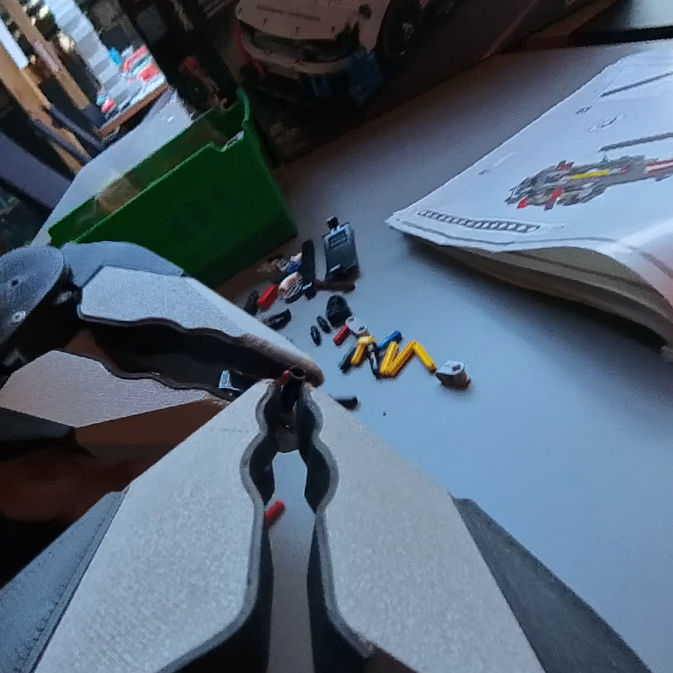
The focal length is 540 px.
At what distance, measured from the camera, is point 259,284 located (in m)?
0.479

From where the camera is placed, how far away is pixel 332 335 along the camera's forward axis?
13.82 inches

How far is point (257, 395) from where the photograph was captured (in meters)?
0.124

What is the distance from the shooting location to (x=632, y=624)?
14.5cm

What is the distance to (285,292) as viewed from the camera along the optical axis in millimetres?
429

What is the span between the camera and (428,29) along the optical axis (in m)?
0.632

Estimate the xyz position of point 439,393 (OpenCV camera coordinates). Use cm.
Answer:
(4.6, 3.0, 26.0)

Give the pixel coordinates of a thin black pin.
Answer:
(292, 385)

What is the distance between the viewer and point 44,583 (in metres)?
0.069

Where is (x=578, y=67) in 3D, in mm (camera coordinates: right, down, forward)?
(181, -196, 491)

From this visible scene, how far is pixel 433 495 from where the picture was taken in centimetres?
9.4

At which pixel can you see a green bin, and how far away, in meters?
(202, 201), 0.486 meters
